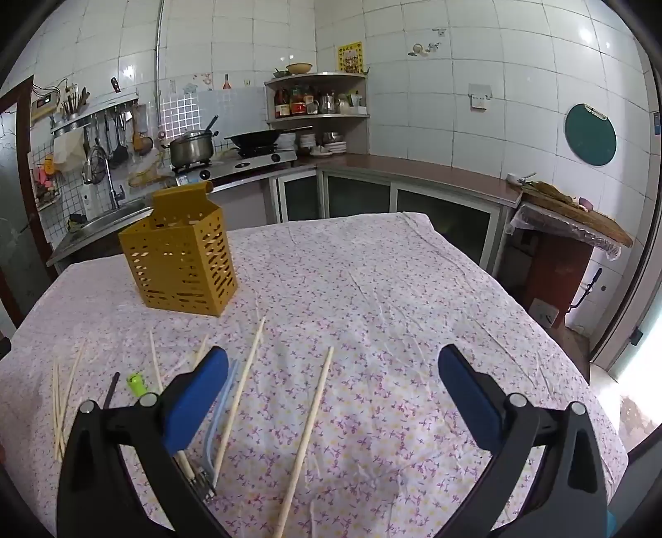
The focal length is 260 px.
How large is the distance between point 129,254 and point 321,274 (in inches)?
11.96

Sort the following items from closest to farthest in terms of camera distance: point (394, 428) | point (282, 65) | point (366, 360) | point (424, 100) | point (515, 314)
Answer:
point (394, 428) → point (366, 360) → point (515, 314) → point (424, 100) → point (282, 65)

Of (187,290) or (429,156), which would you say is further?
(429,156)

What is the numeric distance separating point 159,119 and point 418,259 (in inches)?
64.29

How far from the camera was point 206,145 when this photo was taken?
1089mm

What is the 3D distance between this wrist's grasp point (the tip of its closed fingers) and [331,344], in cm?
15.5

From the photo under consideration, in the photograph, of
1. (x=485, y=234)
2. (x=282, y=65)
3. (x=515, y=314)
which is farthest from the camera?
(x=282, y=65)

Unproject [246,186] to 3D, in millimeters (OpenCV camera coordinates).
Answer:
(-445, -446, 1228)

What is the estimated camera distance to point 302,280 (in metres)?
0.388

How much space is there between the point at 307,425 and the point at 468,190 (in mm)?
989

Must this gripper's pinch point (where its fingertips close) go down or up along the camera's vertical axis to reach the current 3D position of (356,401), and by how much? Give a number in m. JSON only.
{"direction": "down", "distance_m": 0.083}

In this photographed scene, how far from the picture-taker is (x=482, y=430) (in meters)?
0.061

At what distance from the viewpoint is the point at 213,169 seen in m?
1.069

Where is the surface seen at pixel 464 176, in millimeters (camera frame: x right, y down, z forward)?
(678, -494, 1116)

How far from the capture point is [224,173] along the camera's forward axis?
111.3cm

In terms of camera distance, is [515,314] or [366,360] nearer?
[366,360]

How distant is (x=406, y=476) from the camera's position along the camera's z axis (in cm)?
14.6

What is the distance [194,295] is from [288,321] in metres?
0.137

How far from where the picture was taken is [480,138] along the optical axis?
1160mm

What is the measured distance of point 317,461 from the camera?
0.538ft

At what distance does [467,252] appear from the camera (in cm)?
102.2

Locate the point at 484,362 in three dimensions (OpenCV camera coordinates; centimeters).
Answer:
(16.9, 9.9, 23.2)

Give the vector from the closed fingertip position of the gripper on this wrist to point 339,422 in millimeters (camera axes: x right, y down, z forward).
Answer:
(5, 95, 67)

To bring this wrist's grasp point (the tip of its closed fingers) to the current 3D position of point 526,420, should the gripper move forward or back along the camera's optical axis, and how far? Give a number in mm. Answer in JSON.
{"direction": "back", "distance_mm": 80}

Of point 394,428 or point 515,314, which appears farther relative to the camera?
point 515,314

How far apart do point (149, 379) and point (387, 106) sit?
6.232 ft

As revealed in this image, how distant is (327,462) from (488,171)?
1.601 m
